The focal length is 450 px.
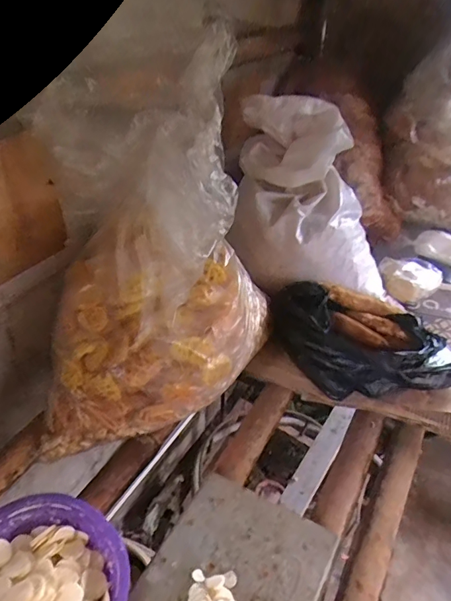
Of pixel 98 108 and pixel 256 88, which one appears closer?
pixel 98 108

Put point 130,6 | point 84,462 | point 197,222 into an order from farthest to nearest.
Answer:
point 84,462 > point 130,6 > point 197,222

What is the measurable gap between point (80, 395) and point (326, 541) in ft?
1.344

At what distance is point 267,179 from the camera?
998 millimetres

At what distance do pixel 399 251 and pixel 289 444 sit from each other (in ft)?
2.971

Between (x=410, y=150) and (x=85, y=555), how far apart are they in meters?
1.154

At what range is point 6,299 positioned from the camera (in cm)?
75.8

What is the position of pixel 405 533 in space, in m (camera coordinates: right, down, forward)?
(0.639, 0.829, 1.604)

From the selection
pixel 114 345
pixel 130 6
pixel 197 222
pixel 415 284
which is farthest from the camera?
pixel 415 284

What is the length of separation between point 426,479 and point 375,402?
1089mm

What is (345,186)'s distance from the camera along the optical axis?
3.328ft

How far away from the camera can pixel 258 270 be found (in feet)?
3.150

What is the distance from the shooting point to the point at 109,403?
2.313 ft

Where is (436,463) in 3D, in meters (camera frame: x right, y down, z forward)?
(0.808, 0.626, 1.730)

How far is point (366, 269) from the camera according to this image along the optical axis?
0.991m

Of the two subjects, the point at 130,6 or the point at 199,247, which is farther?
the point at 130,6

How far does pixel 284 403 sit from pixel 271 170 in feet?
1.643

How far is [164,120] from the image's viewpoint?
59.2cm

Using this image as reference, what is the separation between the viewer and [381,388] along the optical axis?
0.797 metres

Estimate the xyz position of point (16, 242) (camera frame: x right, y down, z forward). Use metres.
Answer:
(-0.340, -0.094, 0.737)

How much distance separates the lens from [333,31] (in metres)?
1.405

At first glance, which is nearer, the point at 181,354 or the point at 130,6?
the point at 181,354

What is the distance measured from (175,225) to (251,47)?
730mm
